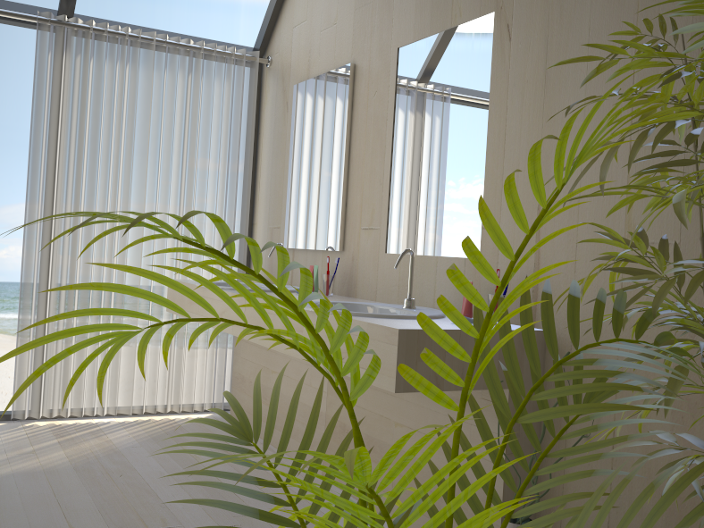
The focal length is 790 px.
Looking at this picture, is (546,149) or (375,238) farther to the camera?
(375,238)

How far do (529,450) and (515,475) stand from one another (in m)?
0.09

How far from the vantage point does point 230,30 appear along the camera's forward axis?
47.2 feet

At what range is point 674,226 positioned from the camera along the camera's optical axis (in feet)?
6.59

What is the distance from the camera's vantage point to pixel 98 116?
416cm

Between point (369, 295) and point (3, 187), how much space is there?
462 inches

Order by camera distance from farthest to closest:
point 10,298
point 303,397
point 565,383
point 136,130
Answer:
1. point 10,298
2. point 136,130
3. point 303,397
4. point 565,383

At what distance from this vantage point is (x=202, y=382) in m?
4.49

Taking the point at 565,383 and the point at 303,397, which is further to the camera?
the point at 303,397

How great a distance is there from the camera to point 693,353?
1.95m

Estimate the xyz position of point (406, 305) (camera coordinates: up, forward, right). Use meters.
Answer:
(-0.15, 2.84, 0.19)

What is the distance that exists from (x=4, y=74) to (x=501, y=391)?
14.2 metres

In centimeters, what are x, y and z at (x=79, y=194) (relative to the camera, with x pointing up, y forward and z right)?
(36, 413, -141)

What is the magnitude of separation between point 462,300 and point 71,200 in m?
2.35

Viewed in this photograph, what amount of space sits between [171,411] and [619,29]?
3280mm

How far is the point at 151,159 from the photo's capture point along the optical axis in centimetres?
432

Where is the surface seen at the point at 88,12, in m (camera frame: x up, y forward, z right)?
(4.37, 13.78, -4.58)

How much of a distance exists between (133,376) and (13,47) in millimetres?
11041

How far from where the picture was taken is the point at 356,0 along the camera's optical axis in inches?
144

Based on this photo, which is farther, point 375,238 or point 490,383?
point 375,238

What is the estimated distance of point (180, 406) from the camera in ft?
14.5

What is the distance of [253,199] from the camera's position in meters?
4.69

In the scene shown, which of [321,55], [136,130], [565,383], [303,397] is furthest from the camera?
[136,130]
